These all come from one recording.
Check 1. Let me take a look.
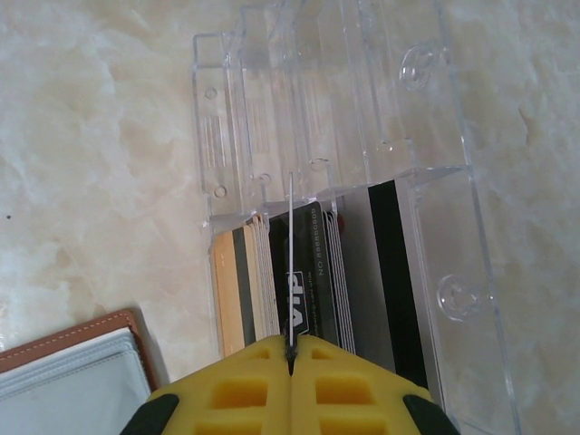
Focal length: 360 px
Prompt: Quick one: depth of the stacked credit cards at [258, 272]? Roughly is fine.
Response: approx. 0.16 m

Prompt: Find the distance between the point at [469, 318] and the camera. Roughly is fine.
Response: approx. 0.23 m

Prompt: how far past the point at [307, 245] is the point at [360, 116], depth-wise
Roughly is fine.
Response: approx. 0.08 m

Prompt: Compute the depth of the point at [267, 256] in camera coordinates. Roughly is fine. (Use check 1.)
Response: approx. 0.16 m

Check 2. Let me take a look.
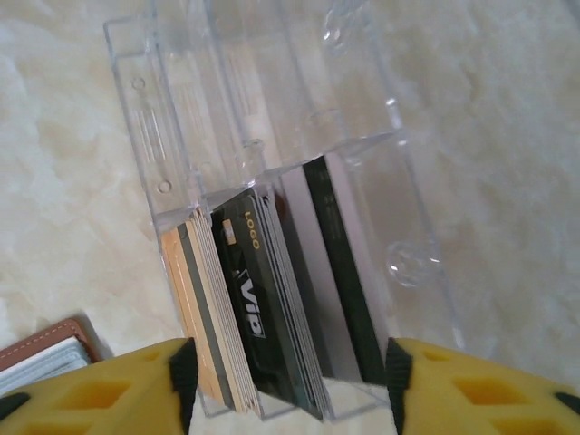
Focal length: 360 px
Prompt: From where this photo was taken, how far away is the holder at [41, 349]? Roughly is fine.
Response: approx. 0.17 m

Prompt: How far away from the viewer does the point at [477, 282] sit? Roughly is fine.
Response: approx. 0.24 m

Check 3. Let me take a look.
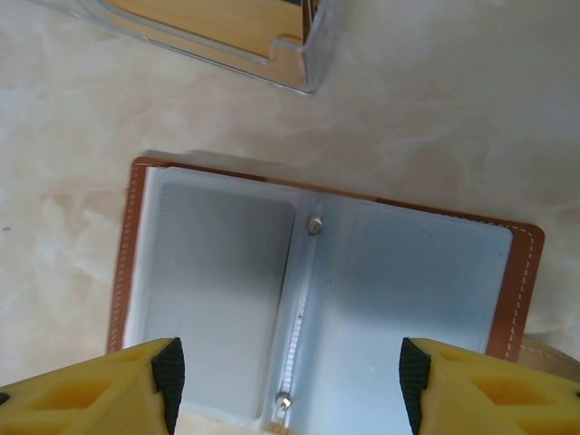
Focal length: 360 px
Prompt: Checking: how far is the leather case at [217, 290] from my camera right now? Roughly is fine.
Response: approx. 0.14 m

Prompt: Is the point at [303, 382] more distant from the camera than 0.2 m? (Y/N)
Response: N

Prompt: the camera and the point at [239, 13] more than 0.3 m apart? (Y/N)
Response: N

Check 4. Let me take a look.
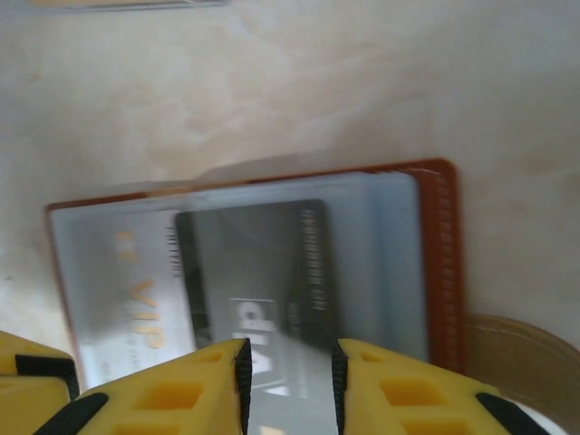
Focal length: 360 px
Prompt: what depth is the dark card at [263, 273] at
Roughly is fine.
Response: approx. 0.10 m

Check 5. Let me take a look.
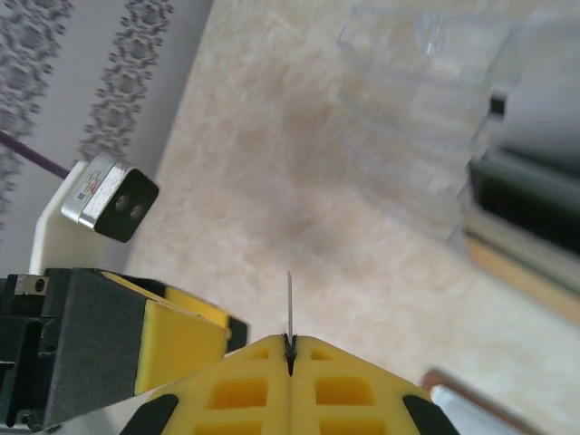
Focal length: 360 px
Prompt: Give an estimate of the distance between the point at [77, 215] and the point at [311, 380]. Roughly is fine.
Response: approx. 0.16 m

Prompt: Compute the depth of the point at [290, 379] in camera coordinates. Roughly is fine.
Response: approx. 0.07 m

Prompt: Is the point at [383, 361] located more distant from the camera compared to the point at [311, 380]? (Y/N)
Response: Y

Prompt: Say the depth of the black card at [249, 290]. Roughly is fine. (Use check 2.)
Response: approx. 0.15 m

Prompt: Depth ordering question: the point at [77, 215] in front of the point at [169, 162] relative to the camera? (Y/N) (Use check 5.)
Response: Y

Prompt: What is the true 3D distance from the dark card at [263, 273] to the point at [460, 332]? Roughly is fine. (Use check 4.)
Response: approx. 0.05 m

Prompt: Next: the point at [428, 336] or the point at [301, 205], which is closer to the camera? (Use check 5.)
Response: the point at [428, 336]

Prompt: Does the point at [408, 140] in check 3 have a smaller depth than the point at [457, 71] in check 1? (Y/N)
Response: Y

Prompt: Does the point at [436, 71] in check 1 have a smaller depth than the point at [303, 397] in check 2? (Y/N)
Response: N

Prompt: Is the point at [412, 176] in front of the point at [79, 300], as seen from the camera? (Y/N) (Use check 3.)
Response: Y

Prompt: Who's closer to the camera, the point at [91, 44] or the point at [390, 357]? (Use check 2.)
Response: the point at [390, 357]

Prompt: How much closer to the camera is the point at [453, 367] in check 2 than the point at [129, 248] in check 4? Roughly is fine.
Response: 0.05 m

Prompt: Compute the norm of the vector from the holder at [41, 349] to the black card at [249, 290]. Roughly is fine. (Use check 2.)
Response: approx. 0.11 m

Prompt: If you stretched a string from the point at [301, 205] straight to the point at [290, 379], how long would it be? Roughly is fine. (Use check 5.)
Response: approx. 0.28 m

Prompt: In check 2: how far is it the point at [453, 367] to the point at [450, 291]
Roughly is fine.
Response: approx. 0.18 m

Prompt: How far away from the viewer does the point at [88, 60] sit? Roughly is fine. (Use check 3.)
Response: approx. 0.16 m

